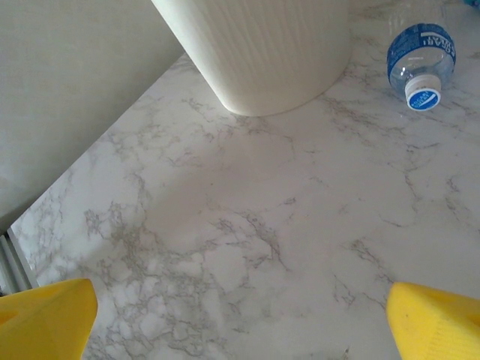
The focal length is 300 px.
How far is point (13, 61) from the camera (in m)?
0.531
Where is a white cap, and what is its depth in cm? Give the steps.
Location: (424, 88)
Endpoints: (423, 74), (423, 110)
Apparent size = 110 - 74 = 36 px
True size ~ 3.5 cm
Distance from the camera = focal length * true size / apparent size = 300 * 3.5 / 36 = 29.2 cm
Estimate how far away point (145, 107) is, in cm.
60.2
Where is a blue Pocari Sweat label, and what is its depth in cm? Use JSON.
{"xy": [421, 35], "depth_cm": 30.1}
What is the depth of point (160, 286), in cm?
33.1
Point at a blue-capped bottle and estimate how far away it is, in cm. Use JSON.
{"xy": [422, 55], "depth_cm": 29.6}
